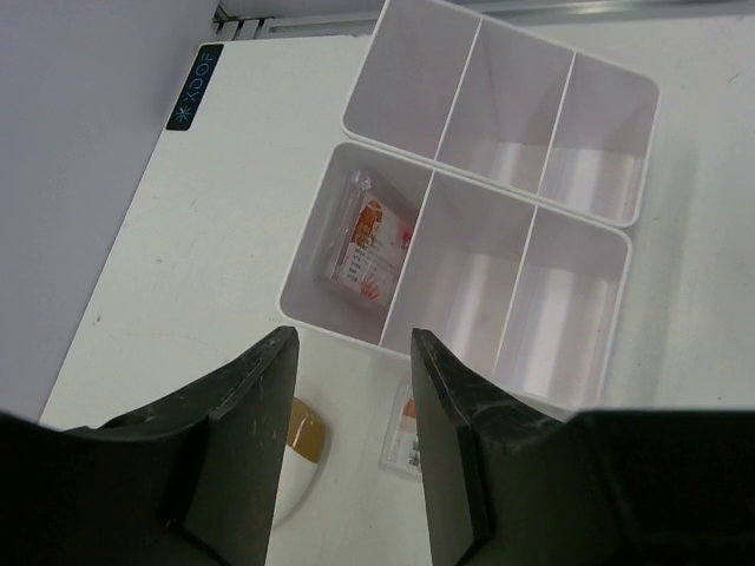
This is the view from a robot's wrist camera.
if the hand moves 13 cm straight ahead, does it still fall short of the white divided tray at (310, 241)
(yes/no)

No

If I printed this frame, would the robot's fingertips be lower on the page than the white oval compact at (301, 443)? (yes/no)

No

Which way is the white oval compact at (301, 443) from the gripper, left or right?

Left

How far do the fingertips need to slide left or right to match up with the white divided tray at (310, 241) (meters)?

Left by 0.024 m

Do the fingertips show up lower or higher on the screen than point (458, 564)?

Higher

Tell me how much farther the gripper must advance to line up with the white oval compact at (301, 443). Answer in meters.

0.033 m

